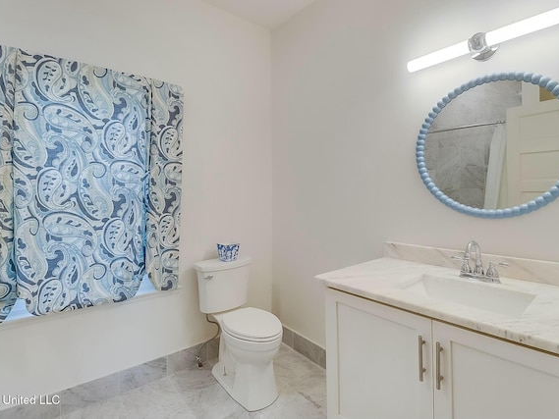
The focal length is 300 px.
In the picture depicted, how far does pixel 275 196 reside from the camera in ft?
8.32

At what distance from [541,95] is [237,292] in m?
1.94

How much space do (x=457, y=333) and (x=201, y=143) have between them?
6.15 feet

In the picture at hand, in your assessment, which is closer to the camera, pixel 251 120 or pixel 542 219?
pixel 542 219

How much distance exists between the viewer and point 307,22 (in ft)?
7.21

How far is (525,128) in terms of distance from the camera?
4.09 feet

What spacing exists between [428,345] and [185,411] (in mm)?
1401

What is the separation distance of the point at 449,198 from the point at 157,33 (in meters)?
2.03

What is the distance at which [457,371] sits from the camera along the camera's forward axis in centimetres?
95

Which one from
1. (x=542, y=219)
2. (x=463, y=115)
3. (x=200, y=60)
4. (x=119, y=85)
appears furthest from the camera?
(x=200, y=60)

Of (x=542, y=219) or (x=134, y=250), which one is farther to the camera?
(x=134, y=250)

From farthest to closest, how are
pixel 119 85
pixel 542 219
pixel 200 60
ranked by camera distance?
pixel 200 60 > pixel 119 85 > pixel 542 219

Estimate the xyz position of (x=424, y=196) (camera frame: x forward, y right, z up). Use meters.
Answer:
(1.57, 0.77, 0.07)

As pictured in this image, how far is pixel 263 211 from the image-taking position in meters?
2.53

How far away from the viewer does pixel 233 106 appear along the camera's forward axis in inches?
91.8

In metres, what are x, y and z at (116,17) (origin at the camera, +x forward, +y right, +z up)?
(1.82, -0.98, 1.15)

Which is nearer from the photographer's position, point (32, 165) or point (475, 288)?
point (475, 288)

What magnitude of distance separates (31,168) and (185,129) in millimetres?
881

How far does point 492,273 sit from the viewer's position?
1.25 meters

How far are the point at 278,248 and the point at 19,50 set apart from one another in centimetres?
196

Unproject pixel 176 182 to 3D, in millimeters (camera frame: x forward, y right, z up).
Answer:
(1957, -665, 178)

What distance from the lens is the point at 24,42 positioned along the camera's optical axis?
61.8 inches

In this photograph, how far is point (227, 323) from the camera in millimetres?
1796
